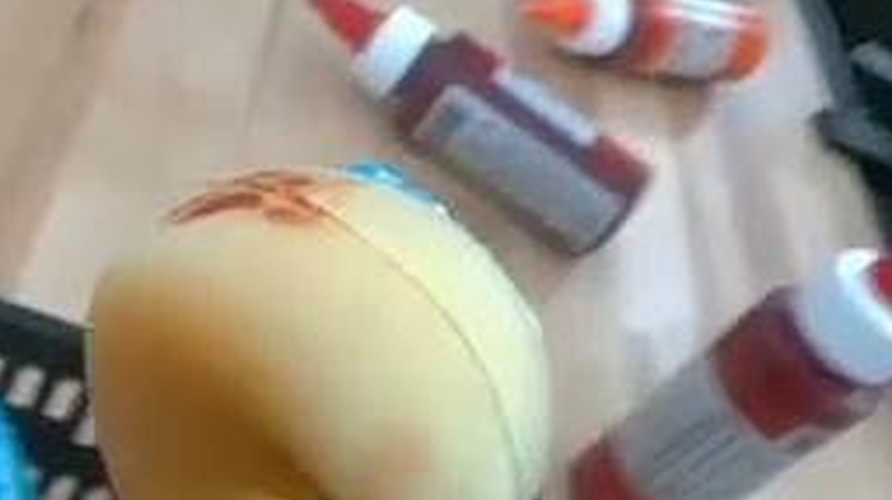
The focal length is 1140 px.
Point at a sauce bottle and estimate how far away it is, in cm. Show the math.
Pixel: (484, 120)
Endpoints: (430, 156), (499, 59)
Size in the image = √((499 − 430)² + (156 − 59)²) = 119 px
Real size ≈ 3.7 cm
Distance = focal length × real size / size in the image = 1140 × 3.7 / 119 = 35.4 cm
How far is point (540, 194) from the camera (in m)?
0.354
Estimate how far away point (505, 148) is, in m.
0.351
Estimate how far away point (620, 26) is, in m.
0.437
